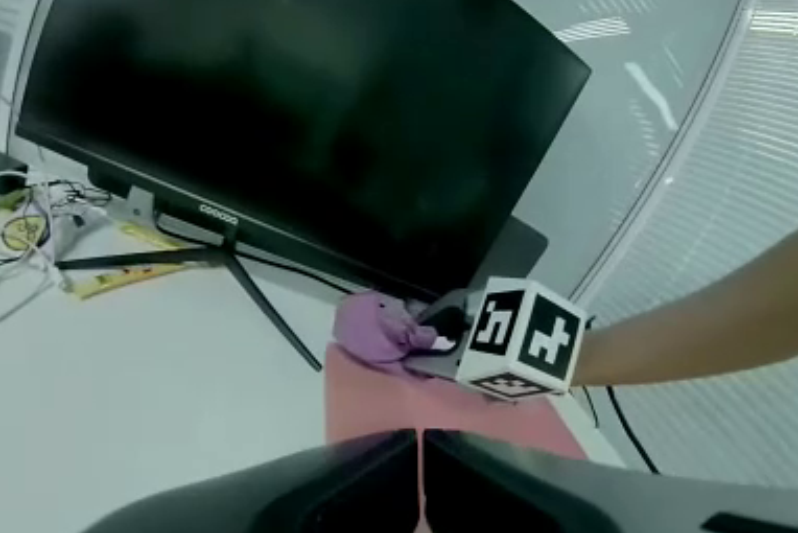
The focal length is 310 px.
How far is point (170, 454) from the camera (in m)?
0.181
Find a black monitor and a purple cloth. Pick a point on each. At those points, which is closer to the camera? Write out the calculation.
Black monitor: at (251, 51), depth ≈ 24.3 cm
Purple cloth: at (377, 329), depth ≈ 33.1 cm
Compare the depths: 24.3 < 33.1
Closer to the camera: black monitor
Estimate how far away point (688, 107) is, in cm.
60.5
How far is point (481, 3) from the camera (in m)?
0.269
